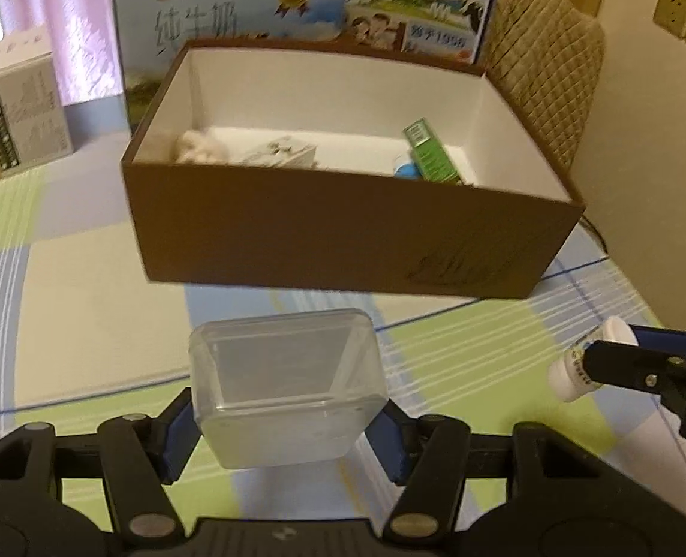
Need depth of the point at 60,62 from the camera. (Unit: meters) 1.096 m
Which of the point at 630,144 and the point at 241,225 is the camera farther from? The point at 630,144
From the viewpoint of this shot, is the point at 276,159 under 0.3 m away? Nope
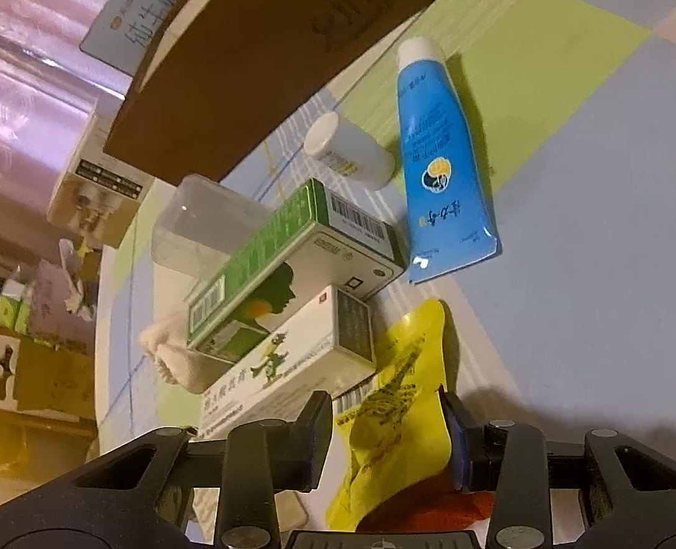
Need depth of the point at 612,112 from the camera. (Unit: meters) 0.168 m
From the viewpoint of this shot, is the point at 359,218 under 0.4 m away? Yep
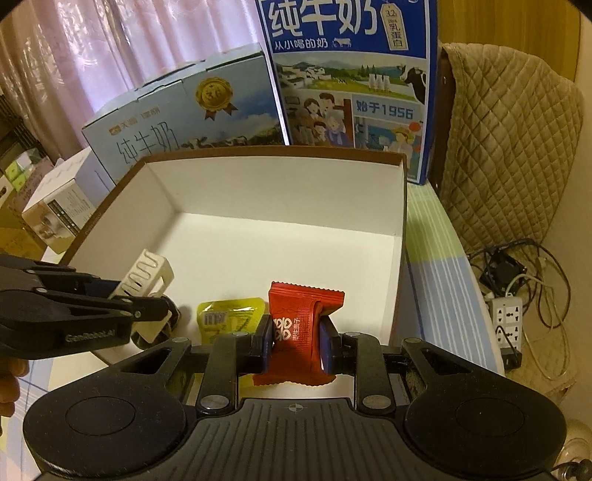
Need depth of the point at 148,71 from the camera. (Unit: meters) 0.967 m
From the viewpoint of this shot, is the point at 177,323 under 0.18 m away? Nope
